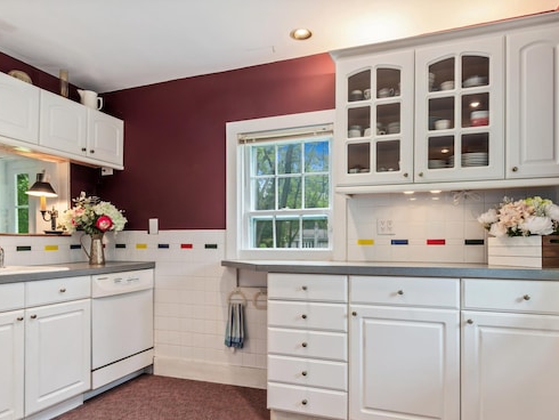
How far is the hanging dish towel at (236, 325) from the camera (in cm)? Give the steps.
Opposite edges: (238, 302), (234, 348)
Physical span ≈ 35.2 cm
Span in pixels = √((238 − 234)² + (348 − 302)²) = 46 px
Focal length ≈ 390 px
Distance = focal length × physical span / span in pixels = 390 × 35.2 / 46 = 298.4 cm
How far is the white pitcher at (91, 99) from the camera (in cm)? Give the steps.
Opposite edges: (78, 94), (103, 102)
Physical span ≈ 21.4 cm
Span in pixels = √((103 − 78)² + (102 − 94)²) = 26 px
Distance = focal length × physical span / span in pixels = 390 × 21.4 / 26 = 321.0 cm
